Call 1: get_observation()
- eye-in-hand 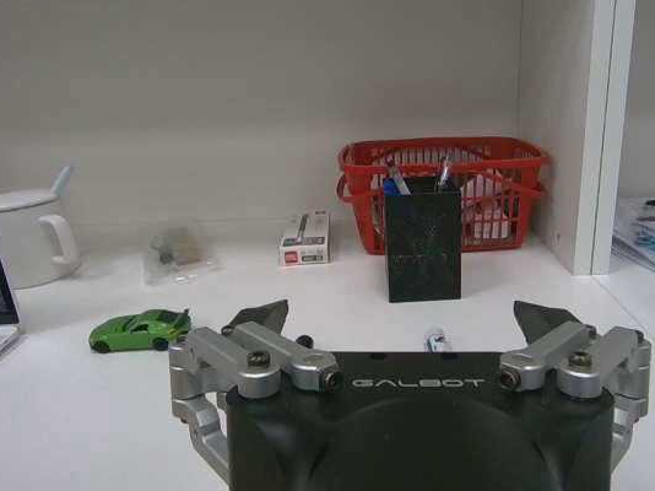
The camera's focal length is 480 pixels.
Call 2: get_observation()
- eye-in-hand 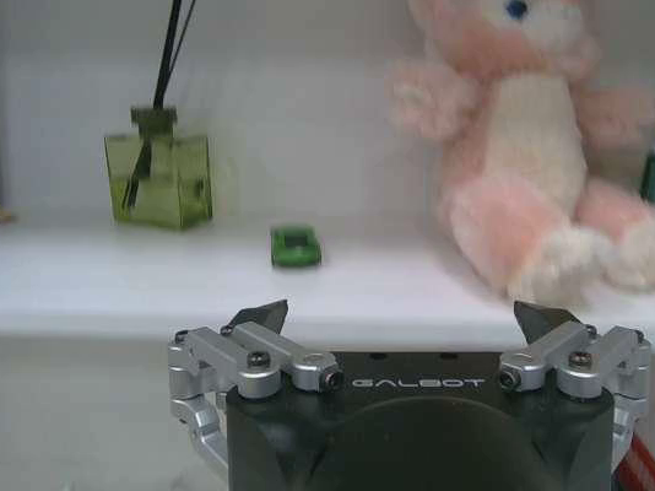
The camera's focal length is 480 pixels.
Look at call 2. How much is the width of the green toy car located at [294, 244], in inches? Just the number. 1.5
